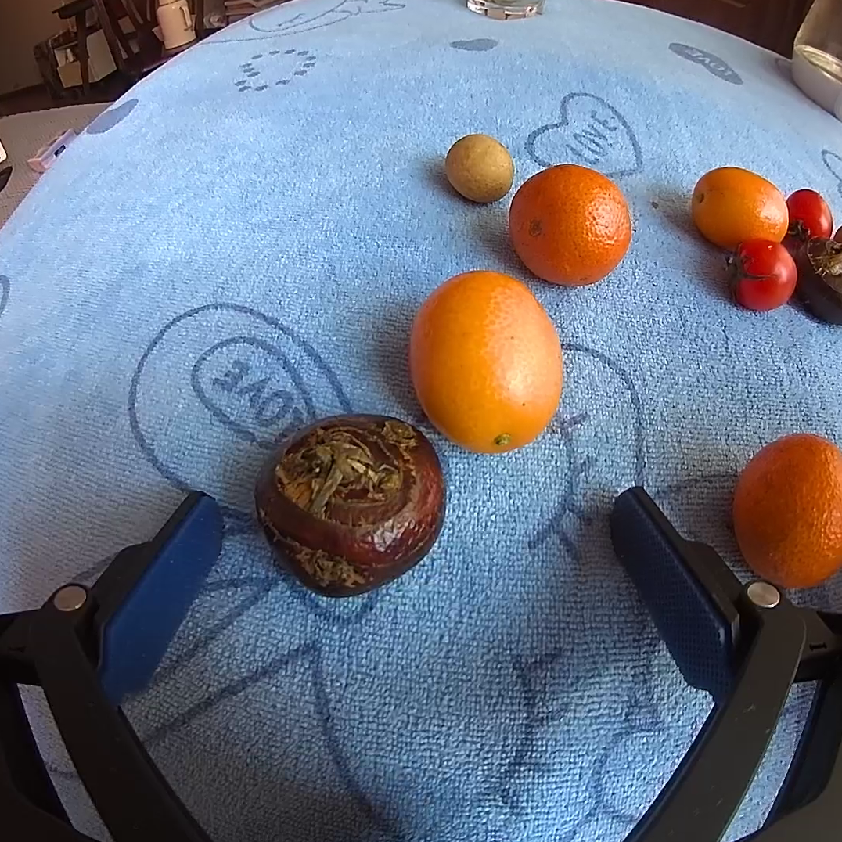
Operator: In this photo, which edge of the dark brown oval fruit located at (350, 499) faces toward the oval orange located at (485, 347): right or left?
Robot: right
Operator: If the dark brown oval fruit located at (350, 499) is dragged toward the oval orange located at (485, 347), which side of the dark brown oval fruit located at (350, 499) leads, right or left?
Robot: right
